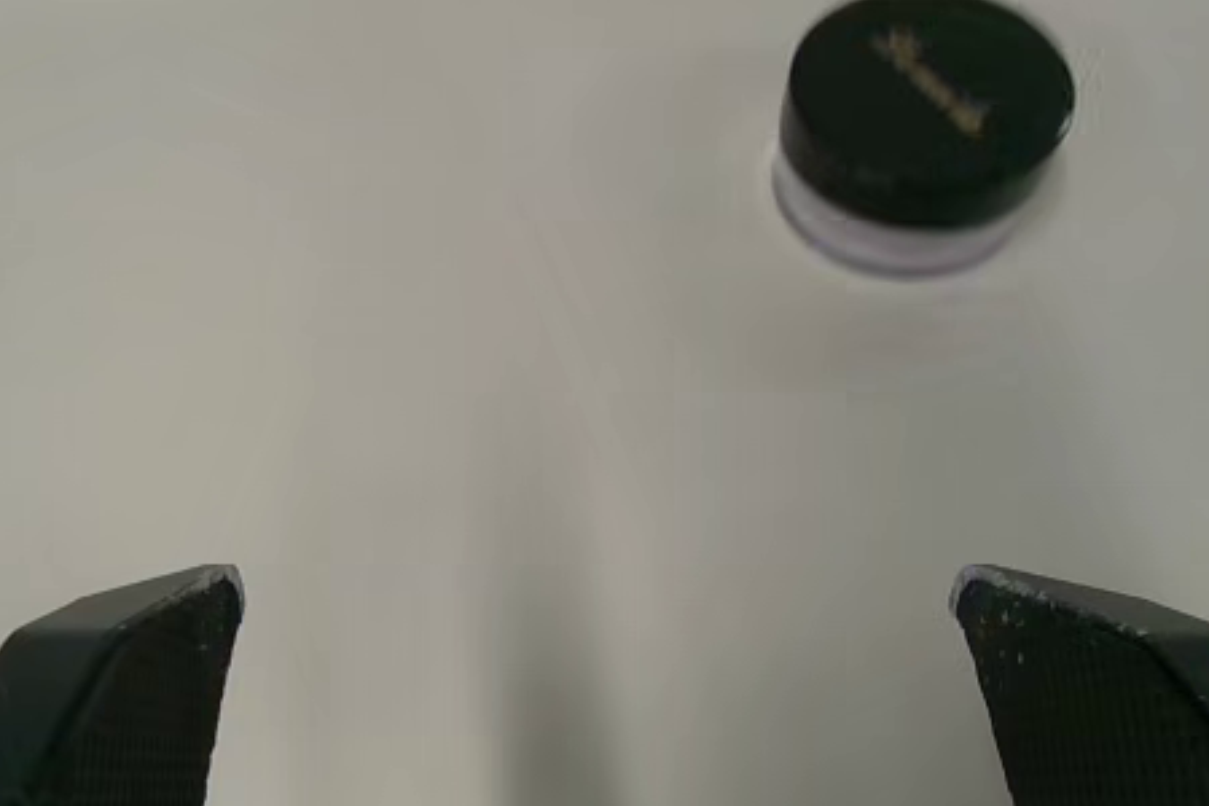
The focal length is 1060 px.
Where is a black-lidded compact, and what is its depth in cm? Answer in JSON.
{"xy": [928, 103], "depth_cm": 18.7}
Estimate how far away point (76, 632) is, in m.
0.073
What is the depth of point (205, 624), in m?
0.091
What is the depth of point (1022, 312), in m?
0.195
